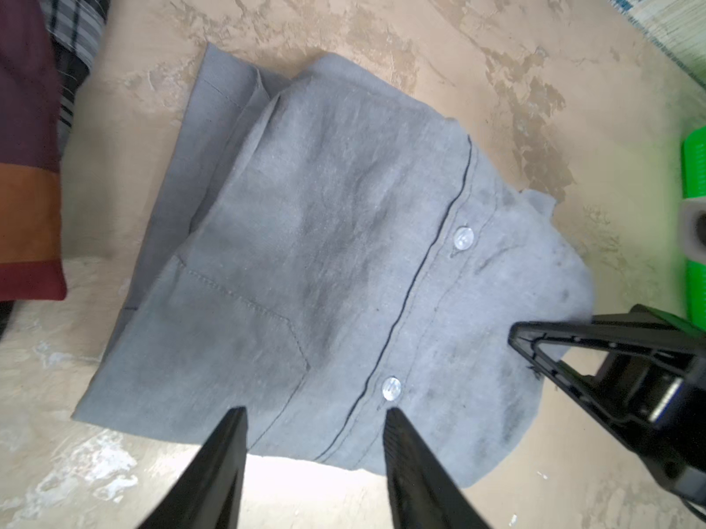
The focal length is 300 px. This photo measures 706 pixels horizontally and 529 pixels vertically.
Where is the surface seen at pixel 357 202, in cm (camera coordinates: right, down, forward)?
(0.1, -3.2, 16.5)

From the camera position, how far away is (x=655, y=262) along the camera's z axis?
0.444 metres

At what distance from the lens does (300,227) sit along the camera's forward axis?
0.532 feet

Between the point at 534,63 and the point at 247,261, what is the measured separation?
39.3cm

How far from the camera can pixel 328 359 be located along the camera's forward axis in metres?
0.164

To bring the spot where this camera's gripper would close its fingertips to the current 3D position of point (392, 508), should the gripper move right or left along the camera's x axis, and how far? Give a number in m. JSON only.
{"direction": "right", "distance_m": 0.024}

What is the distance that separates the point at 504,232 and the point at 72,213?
250 millimetres

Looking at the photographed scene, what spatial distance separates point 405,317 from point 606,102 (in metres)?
0.447

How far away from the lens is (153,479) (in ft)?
0.520

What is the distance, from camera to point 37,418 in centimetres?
13.5

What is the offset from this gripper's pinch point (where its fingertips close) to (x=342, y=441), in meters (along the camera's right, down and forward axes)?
(0.006, 0.049, 0.083)

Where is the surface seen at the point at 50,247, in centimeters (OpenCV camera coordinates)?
(-12.7, -0.6, 10.8)

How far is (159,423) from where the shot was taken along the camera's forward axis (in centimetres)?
14.5

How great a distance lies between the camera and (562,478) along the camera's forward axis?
1.064ft

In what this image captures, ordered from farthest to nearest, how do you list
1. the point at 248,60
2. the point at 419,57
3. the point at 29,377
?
the point at 419,57 > the point at 248,60 > the point at 29,377

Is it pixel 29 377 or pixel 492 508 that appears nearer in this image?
pixel 29 377

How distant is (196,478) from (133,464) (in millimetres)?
141

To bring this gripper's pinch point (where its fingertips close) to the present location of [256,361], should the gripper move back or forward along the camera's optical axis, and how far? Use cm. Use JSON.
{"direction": "forward", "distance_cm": 6.0}

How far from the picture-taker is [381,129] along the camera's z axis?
6.54 inches

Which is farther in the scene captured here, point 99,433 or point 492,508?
point 492,508

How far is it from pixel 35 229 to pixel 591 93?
1.824 ft

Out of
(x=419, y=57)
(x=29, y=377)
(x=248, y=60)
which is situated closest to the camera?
(x=29, y=377)

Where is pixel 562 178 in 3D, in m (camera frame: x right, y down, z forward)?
(0.232, -0.091, 0.364)

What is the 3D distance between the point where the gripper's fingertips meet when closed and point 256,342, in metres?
0.072

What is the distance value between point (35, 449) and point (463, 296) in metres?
0.245

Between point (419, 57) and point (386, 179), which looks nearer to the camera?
point (386, 179)

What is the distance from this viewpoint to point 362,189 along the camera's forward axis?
165 mm
